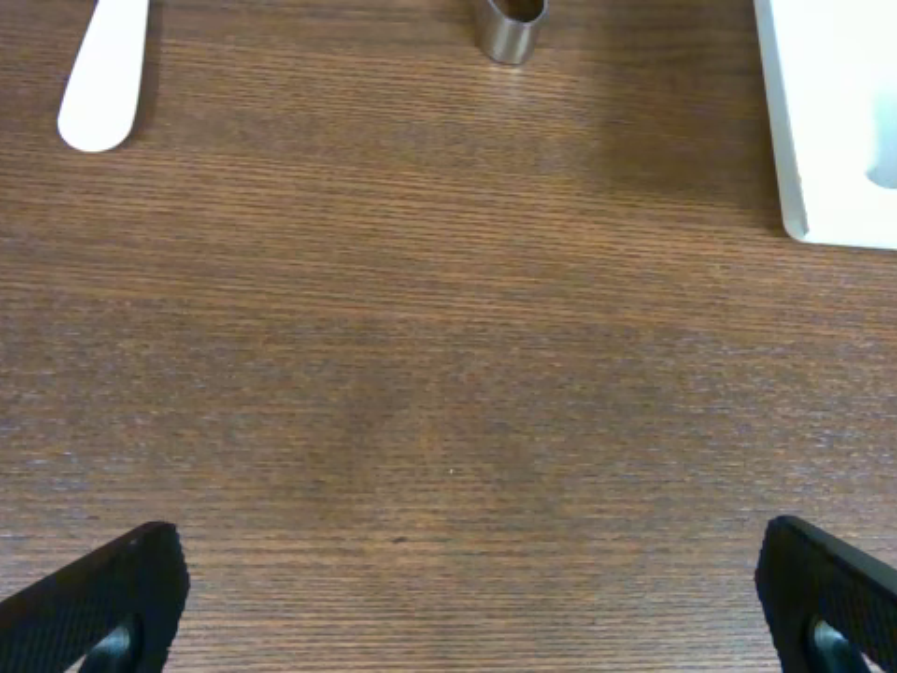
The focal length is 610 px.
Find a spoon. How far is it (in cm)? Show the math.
Pixel: (98, 105)
Endpoints: (76, 65), (139, 82)
Span in pixels = √((139 - 76)² + (82 - 65)²) = 65 px
Actual span ≈ 2.2 cm
Depth = focal length × actual span / span in pixels = 610 × 2.2 / 65 = 20.6 cm
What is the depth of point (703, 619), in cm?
16.6
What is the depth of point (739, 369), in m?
0.188
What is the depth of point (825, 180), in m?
0.153
